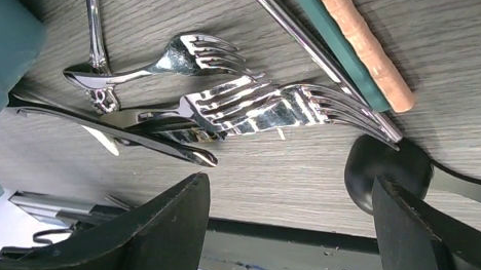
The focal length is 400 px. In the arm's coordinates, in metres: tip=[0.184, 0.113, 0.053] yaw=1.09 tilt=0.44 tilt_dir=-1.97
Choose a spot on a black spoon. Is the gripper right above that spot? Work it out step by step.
Black spoon: pixel (410, 166)
Where the gripper would land: (328, 111)
Gap right in the picture ≈ 0.040 m
Gap up in the picture ≈ -0.009 m
Picture right, in the arm's axes = (cos(yaw), sin(yaw)) = (cos(1.09), sin(1.09)) = (0.462, 0.887)
Picture up, in the arm's axes = (-sin(yaw), cos(yaw)) = (-0.887, 0.462)
Move = gap right × picture right + gap up × picture up = 0.040 × (0.462, 0.887) + (-0.009) × (-0.887, 0.462) = (0.026, 0.031) m
Target = tip + move = (0.184, 0.113) + (0.026, 0.031) = (0.210, 0.144) m
Distance to move = √(0.026² + 0.031²) = 0.040 m
Lined up (within 0.02 m)? 0.040 ≥ 0.02, so no
